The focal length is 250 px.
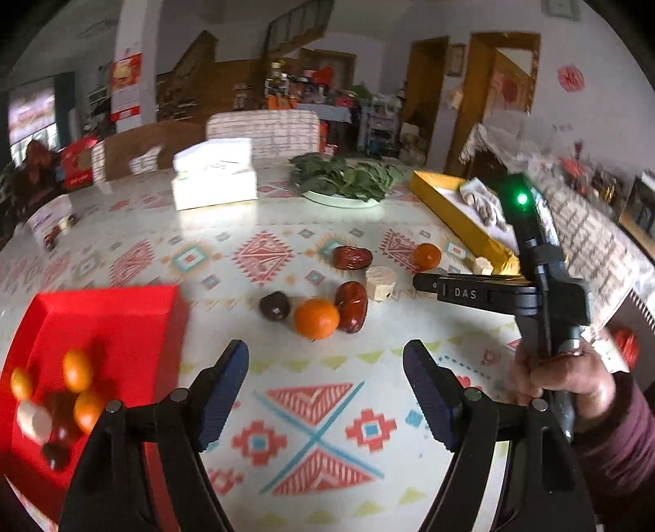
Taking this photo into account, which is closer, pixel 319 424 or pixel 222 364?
pixel 222 364

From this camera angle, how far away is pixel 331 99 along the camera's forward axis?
233.1cm

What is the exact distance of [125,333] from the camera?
0.18 metres

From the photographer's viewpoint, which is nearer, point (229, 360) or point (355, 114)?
point (229, 360)

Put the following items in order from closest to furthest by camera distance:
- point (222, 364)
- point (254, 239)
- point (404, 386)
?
point (222, 364) < point (404, 386) < point (254, 239)

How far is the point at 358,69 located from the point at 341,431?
500.7cm

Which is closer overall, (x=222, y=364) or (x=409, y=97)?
(x=222, y=364)

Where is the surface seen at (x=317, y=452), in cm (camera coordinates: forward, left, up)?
(13.8, 0.6, -11.7)

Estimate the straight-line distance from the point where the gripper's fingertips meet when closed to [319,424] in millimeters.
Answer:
73

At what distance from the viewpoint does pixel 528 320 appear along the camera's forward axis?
126mm

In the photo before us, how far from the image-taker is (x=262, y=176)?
1.635 ft

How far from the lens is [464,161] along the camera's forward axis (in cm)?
156.7

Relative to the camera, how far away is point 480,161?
4.595 feet

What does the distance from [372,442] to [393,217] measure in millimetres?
340

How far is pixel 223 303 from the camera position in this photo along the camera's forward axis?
0.751ft

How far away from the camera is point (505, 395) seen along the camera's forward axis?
170 millimetres

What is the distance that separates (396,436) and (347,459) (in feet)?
0.13

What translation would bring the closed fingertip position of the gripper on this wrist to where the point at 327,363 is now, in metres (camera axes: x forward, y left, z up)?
(0.062, -0.001, -0.035)

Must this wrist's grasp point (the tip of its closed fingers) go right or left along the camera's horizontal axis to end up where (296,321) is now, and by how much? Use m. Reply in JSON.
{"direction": "left", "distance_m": 0.024}

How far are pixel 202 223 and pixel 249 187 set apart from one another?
0.326 feet

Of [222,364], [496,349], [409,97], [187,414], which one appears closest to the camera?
[187,414]

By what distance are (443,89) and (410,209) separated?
9.937 ft

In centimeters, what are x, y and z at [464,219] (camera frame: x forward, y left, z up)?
(35.0, -21.9, 9.0)

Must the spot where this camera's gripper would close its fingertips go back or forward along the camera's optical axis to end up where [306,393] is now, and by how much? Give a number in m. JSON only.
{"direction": "forward", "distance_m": 0.041}

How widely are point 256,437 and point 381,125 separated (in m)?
4.18

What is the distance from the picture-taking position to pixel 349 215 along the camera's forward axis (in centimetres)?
38.7

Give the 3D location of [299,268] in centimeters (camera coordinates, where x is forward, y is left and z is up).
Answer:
(28.0, 3.0, 0.8)
